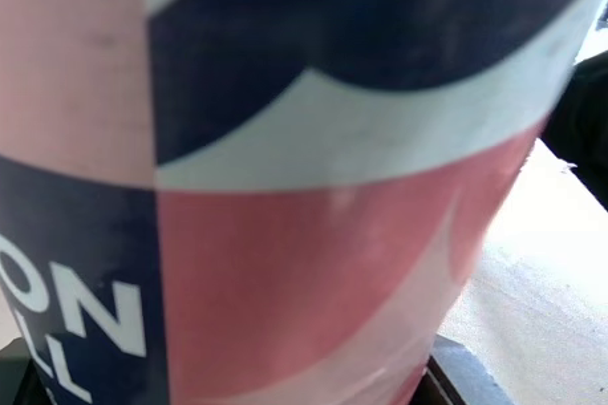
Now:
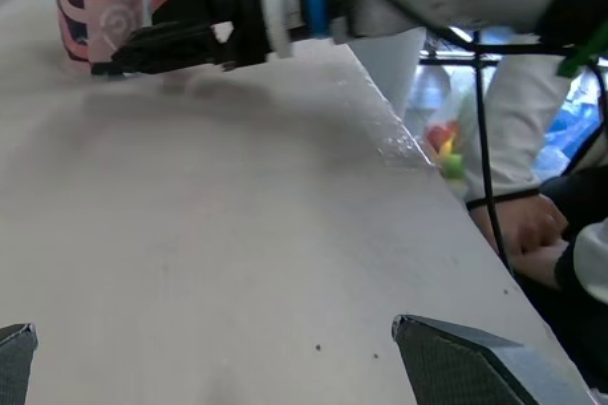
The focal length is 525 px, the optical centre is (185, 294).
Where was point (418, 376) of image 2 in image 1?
on the gripper
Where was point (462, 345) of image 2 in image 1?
on the gripper
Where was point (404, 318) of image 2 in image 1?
on the gripper
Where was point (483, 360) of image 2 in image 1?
on the gripper
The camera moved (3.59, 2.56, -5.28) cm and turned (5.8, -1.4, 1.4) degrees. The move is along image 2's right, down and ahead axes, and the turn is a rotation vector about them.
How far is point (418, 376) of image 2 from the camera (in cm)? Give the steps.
Match in image 1: it moves with the camera, so can't triangulate
Estimated depth ≈ 9.4 cm
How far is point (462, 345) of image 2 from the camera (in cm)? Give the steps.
Match in image 1: it moves with the camera, so can't triangulate
Estimated depth ≈ 8.0 cm
